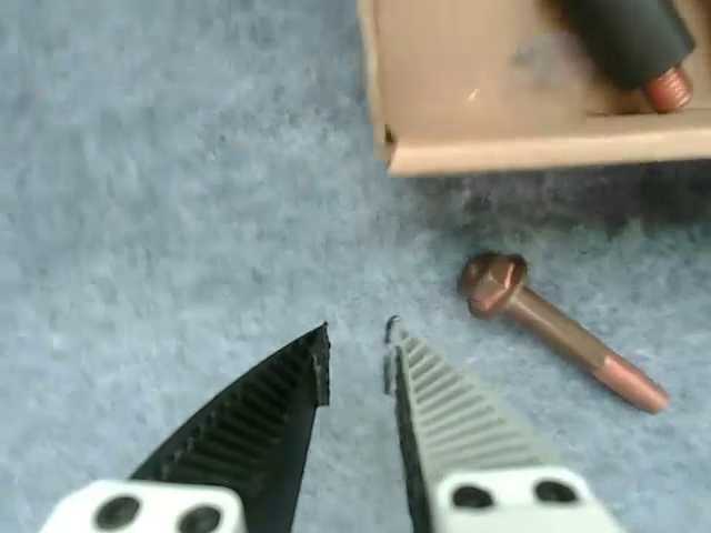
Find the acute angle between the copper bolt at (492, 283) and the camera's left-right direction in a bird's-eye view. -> 42°
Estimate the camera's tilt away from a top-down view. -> 18°
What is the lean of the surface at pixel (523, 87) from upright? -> 90°
